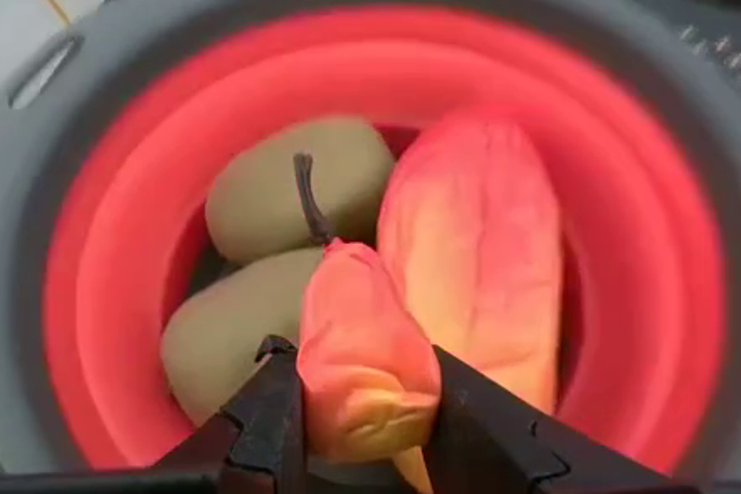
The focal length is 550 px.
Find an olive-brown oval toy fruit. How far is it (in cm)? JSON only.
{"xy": [244, 308], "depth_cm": 15.0}
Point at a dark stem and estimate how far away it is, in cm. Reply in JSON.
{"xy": [318, 222], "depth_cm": 16.8}
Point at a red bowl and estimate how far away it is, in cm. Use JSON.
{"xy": [385, 63], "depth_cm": 18.4}
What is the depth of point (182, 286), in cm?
18.3
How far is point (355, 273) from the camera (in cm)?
9.9
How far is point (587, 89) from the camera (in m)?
0.158
